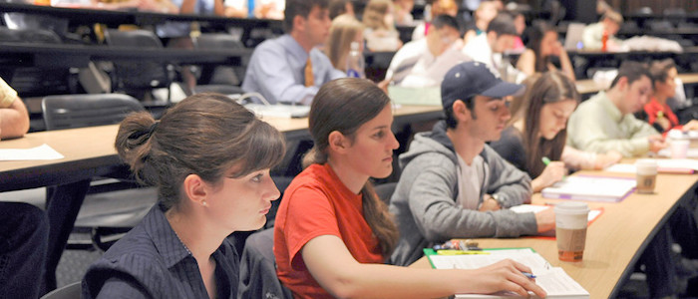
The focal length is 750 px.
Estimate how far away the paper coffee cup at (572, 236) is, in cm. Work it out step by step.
Edges: (572, 202), (572, 262)
Real span: about 14.8 cm
Apparent span = 262 - 202 = 60 px
Distance from the camera = focal length * real span / apparent span = 750 * 14.8 / 60 = 185.0 cm
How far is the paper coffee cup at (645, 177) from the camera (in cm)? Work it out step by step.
Edges: (646, 159), (646, 194)
Real span: about 12.7 cm
Apparent span = 194 - 159 = 35 px
Distance from the camera = focal length * real span / apparent span = 750 * 12.7 / 35 = 272.1 cm
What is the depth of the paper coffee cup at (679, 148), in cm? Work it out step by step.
Edges: (669, 147), (689, 147)
Real span: about 9.6 cm
Apparent span = 689 - 669 = 20 px
Distance from the camera = focal length * real span / apparent span = 750 * 9.6 / 20 = 360.0 cm
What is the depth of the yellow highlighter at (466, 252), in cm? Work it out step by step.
Edges: (436, 252), (490, 252)
Real span: about 13.6 cm
Apparent span = 490 - 436 = 54 px
Distance from the camera = focal length * real span / apparent span = 750 * 13.6 / 54 = 188.9 cm
